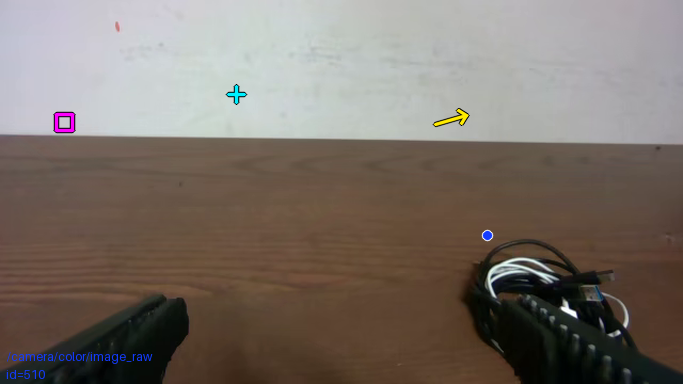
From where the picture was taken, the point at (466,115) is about 63.0 cm away.
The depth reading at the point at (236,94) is 54.5 cm.
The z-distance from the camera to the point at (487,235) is 41.3 cm.
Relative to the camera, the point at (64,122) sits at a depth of 52.3 cm.
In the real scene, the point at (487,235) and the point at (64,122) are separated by 62.8 cm, point to point.
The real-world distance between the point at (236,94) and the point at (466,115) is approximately 40.3 cm.
